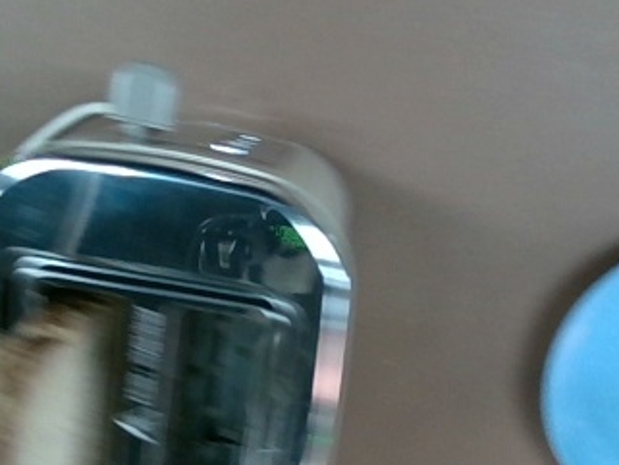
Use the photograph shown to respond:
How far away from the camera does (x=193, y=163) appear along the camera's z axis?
0.287 metres

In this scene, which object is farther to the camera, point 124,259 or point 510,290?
point 510,290

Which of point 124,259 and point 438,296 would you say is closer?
point 124,259

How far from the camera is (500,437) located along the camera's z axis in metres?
0.493

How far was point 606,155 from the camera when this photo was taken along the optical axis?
0.453 metres

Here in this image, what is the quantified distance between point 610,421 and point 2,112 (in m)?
0.432

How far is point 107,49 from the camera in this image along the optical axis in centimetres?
45.0

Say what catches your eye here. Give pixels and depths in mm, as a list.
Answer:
- toaster (145, 390): 300 mm
- toast (41, 431): 276 mm

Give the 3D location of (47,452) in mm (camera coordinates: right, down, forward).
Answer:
(-100, 84, 282)

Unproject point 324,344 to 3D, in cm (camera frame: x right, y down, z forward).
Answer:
(0.6, 4.5, 29.5)

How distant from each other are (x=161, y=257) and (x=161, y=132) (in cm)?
7.2

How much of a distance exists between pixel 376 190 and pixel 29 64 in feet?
0.723

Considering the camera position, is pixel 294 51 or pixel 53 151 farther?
pixel 294 51

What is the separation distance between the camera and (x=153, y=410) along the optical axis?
302 mm

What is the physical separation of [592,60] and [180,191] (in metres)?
0.281

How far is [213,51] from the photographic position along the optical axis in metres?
0.448

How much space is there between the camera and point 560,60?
0.442 metres

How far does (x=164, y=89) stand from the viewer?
328 mm
